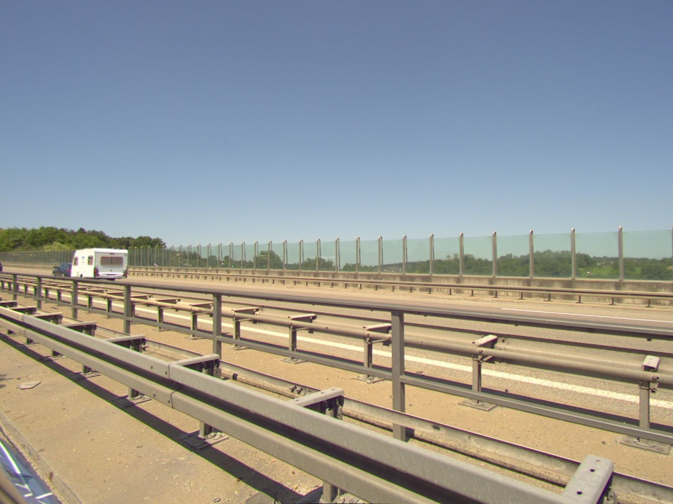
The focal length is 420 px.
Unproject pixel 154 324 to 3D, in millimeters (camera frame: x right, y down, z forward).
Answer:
(-4064, 1577, 9443)

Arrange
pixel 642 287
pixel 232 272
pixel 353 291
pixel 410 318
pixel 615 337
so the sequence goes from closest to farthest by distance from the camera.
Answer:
pixel 615 337 < pixel 410 318 < pixel 642 287 < pixel 353 291 < pixel 232 272

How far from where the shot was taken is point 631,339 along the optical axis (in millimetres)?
9308

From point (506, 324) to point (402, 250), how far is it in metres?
16.1

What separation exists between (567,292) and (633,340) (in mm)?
11612

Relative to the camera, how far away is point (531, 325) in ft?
37.9

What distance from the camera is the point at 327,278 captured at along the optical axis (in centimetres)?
3172

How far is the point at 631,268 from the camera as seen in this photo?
1916 cm

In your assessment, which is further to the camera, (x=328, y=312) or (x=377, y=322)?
(x=328, y=312)

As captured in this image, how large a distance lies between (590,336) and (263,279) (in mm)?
28174

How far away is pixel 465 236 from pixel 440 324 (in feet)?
47.7

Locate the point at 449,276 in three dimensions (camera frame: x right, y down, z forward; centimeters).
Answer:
(679, 140, 2509)

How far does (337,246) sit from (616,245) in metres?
17.5

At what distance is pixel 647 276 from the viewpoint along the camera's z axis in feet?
61.3

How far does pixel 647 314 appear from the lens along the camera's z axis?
1576 cm

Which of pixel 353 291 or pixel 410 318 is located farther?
pixel 353 291

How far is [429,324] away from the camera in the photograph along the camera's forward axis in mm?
11165

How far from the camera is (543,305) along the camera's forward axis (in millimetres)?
19633

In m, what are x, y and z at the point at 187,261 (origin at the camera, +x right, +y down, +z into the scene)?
(-16.19, 1.01, 45.97)

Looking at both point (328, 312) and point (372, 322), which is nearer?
point (372, 322)

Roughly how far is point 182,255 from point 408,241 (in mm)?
29986

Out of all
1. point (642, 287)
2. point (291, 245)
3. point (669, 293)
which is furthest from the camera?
point (291, 245)

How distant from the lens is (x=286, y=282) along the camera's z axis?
33.3m
